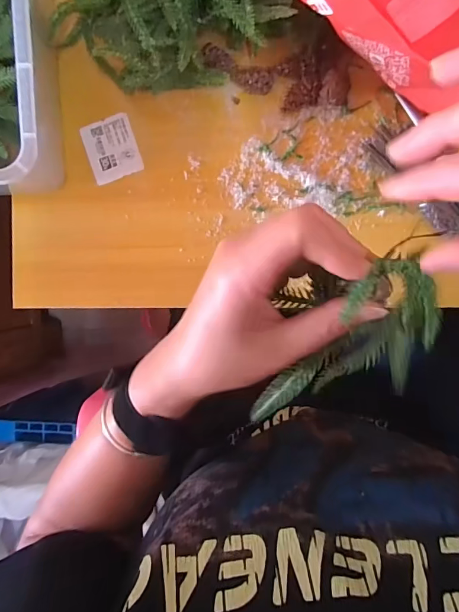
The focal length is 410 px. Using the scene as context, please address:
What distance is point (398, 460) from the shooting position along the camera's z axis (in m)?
0.240

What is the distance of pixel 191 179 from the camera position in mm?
377

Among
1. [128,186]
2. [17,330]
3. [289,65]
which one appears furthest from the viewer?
[17,330]

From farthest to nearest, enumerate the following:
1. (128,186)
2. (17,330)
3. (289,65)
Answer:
1. (17,330)
2. (128,186)
3. (289,65)

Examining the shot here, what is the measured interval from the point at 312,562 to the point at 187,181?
1.013 feet

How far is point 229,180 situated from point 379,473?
0.881 feet

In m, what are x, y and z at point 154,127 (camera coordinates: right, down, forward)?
(-0.072, -0.171, 0.377)

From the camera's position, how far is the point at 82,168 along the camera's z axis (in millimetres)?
387

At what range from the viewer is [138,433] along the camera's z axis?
24.8cm

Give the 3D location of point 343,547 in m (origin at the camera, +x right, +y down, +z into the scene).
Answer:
(0.056, 0.117, 0.206)

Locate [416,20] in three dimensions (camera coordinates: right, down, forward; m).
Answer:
(0.093, -0.142, 0.194)

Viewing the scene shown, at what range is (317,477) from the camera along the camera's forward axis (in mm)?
238

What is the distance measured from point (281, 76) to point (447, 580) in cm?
37.7

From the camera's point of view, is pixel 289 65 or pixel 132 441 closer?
pixel 132 441

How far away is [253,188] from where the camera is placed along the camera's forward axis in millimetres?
374

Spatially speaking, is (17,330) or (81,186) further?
(17,330)

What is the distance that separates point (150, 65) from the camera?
321mm

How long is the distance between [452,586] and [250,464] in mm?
109

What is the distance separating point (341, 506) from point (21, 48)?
33.0 cm

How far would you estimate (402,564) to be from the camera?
0.651 ft

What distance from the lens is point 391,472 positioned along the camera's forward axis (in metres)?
0.232

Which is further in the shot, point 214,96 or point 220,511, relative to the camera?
point 214,96

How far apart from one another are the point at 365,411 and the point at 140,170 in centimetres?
32.3
